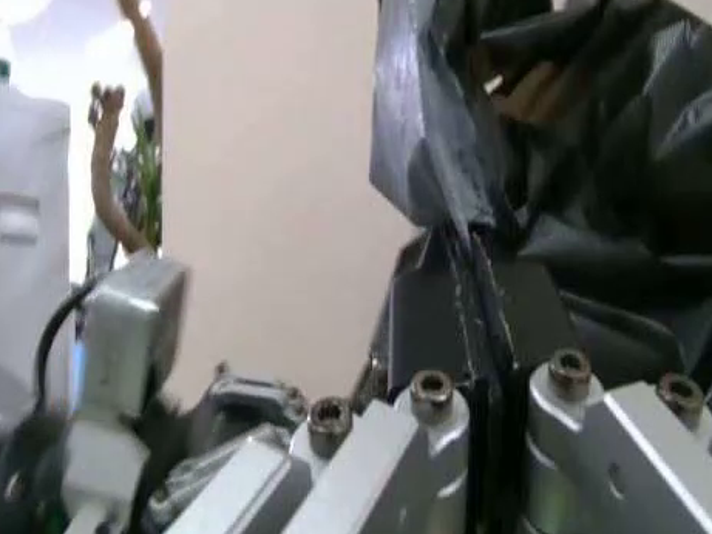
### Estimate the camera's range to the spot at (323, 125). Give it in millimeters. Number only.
515

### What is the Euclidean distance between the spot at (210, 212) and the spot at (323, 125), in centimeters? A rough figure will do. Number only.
19

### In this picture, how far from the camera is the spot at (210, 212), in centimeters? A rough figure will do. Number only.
62

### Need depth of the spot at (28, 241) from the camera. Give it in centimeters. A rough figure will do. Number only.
109

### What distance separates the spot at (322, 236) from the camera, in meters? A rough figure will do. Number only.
0.51

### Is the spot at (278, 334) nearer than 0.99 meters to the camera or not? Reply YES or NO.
YES

